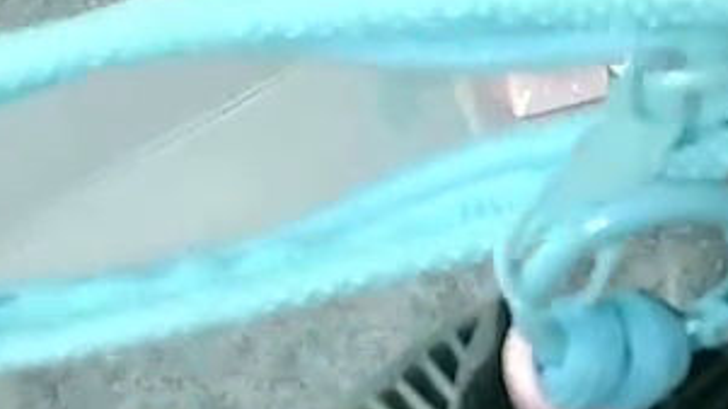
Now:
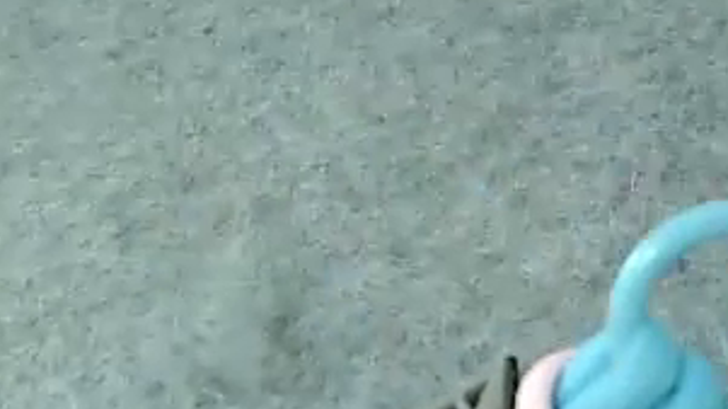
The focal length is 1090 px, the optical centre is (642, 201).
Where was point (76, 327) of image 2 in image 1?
out of view
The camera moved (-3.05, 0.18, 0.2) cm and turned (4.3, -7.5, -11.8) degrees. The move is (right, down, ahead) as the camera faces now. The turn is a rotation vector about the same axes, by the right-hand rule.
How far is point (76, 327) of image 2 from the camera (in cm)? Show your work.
Match in image 1: out of view, so can't triangulate
Depth by eye: about 32.1 cm
